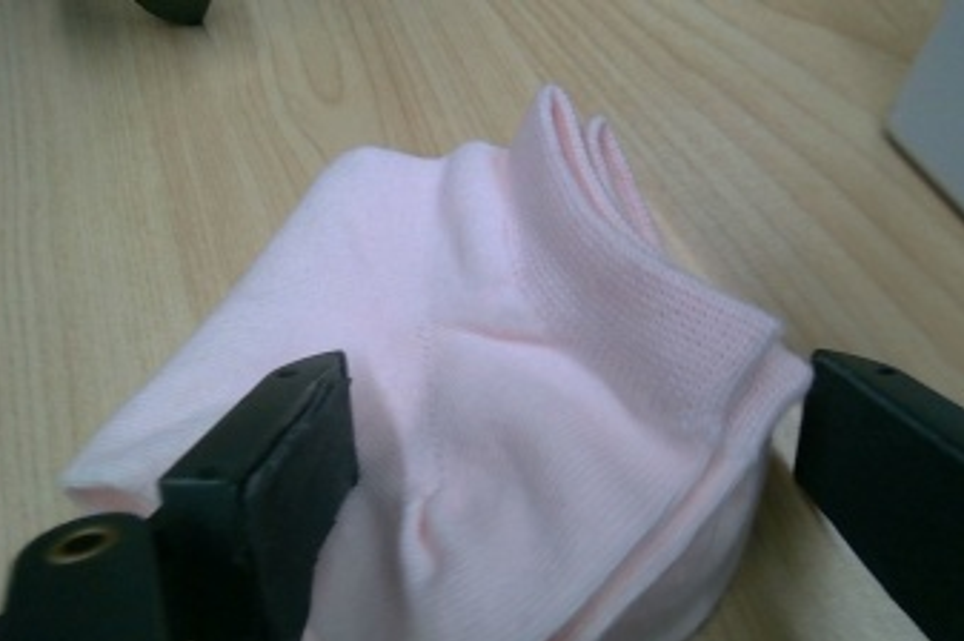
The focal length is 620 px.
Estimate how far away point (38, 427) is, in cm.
11.6
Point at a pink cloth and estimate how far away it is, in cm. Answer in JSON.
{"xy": [576, 387], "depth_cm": 9.1}
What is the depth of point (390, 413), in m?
0.094
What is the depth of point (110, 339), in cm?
12.4
